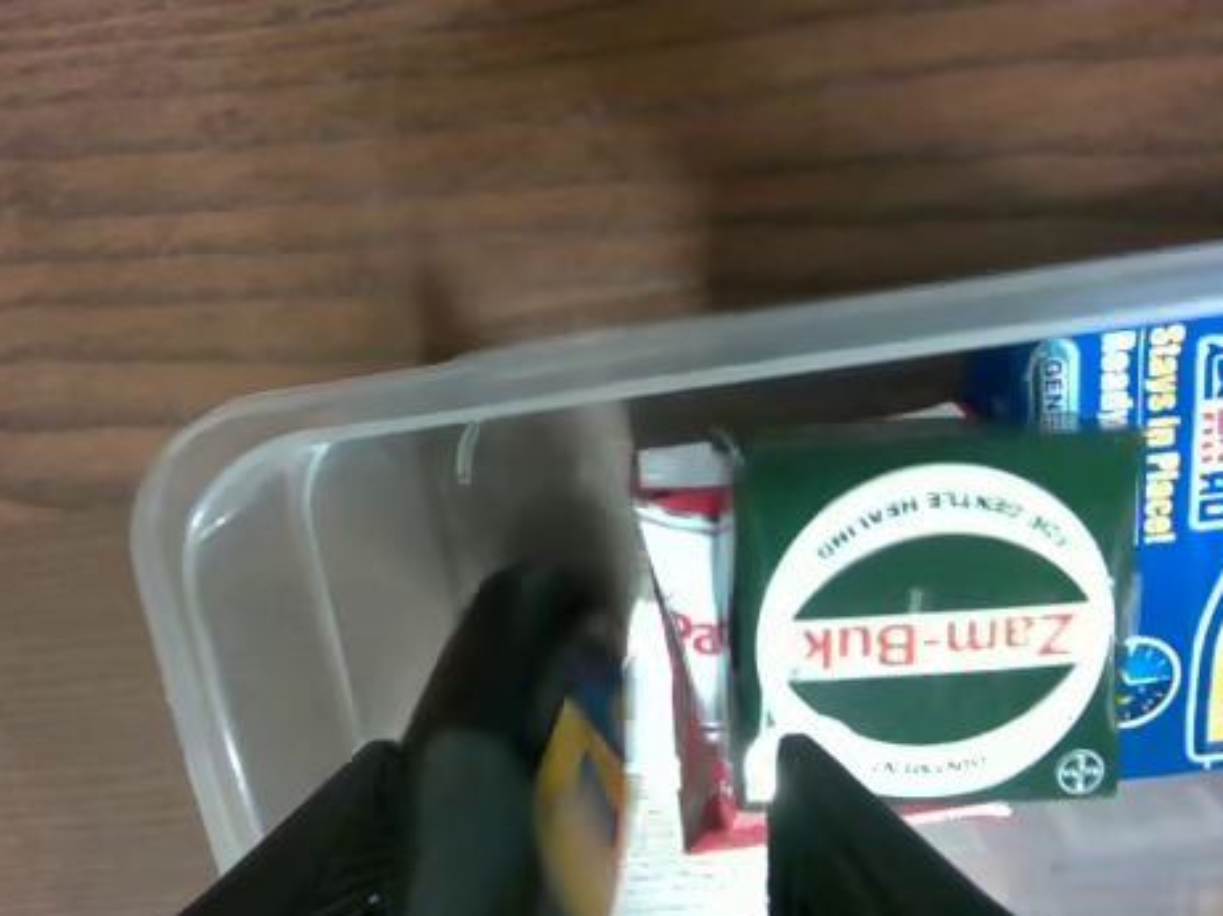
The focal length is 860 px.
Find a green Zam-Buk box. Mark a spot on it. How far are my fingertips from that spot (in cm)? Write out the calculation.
Where the fingertips would meet: pixel (562, 781), depth: about 9.5 cm
Green Zam-Buk box: pixel (930, 533), depth: about 12.9 cm
Forward = object depth - fingertip depth = 12.9 - 9.5 = 3.4 cm
Right of the fingertips: about 5.5 cm
Down from the fingertips: about -2.5 cm
Straight-line distance = sqrt(forward^2 + right^2 + down^2) = sqrt(3.4^2 + 5.5^2 + (-2.5)^2) = 6.9 cm
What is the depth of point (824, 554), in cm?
13.0
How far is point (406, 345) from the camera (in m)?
0.194
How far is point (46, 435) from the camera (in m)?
0.205
